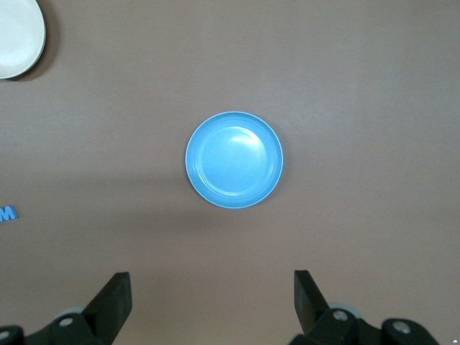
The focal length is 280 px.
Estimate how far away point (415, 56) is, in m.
0.546
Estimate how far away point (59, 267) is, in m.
0.632
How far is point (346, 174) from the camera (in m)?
0.580
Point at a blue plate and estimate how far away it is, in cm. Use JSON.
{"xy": [233, 154], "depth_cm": 57.8}
